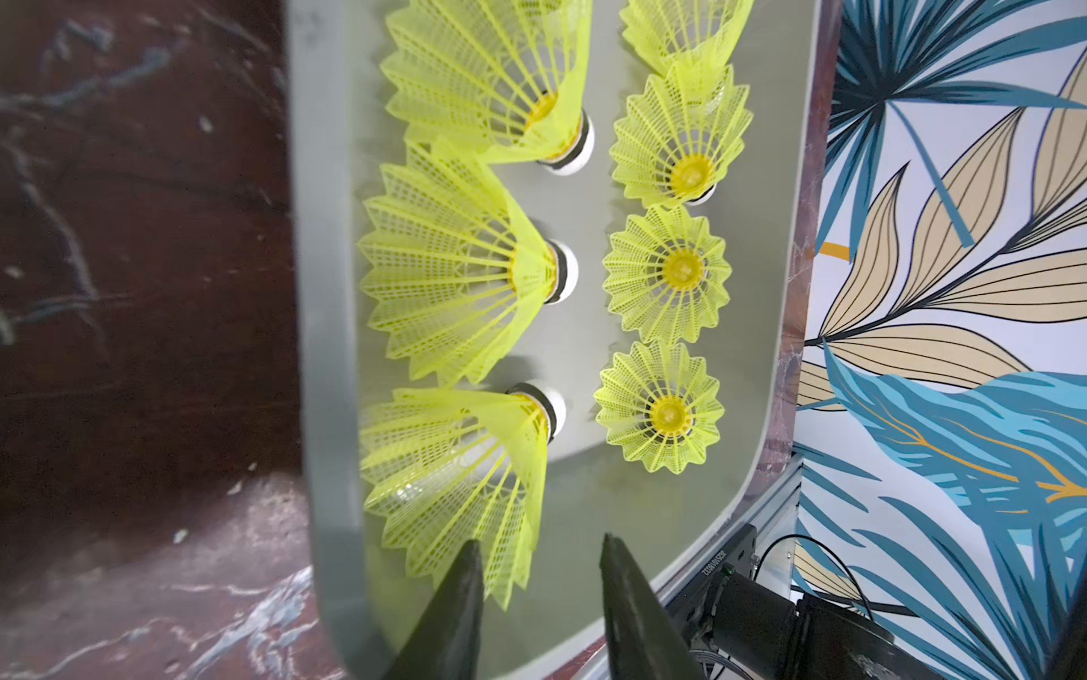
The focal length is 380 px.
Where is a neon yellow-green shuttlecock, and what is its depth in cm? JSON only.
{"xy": [666, 265], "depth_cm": 21.8}
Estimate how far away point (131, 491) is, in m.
0.097
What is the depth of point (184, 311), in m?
0.100
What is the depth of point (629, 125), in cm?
20.0
